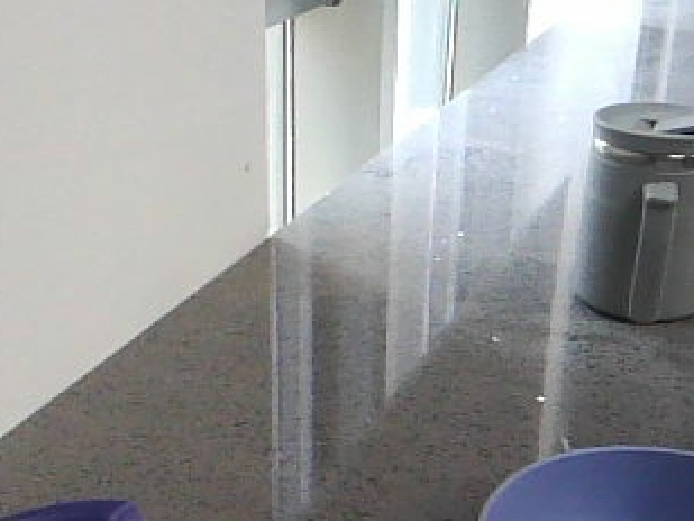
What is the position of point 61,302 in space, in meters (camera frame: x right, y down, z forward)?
(-0.158, 0.023, 0.606)

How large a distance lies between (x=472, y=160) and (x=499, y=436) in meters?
0.457

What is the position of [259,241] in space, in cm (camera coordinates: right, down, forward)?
(-6.6, -1.4, 82.8)

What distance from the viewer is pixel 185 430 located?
584mm

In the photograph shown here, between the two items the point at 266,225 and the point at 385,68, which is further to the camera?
the point at 385,68

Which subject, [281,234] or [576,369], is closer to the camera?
[576,369]

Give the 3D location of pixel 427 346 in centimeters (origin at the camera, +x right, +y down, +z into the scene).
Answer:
(5.0, 5.3, 68.2)

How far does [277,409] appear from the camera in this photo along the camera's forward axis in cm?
60.7

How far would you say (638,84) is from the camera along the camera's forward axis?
4.141 ft

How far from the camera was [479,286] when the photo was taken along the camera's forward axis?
76.5 cm

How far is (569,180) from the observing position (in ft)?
3.153

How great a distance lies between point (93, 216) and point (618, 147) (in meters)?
0.322

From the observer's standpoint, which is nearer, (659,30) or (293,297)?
(293,297)

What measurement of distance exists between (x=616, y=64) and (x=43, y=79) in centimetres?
93.1

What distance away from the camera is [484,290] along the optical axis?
75.7 cm

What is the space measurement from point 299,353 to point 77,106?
0.196 m

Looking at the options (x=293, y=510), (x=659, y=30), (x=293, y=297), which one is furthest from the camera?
(x=659, y=30)

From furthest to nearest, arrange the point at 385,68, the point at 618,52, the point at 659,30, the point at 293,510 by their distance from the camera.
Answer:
1. the point at 385,68
2. the point at 659,30
3. the point at 618,52
4. the point at 293,510

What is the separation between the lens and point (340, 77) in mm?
1671

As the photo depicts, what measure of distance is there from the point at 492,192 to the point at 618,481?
50.1 cm

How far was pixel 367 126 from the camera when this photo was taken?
5.577ft

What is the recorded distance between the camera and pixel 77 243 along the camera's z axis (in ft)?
2.009

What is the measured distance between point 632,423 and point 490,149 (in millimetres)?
469
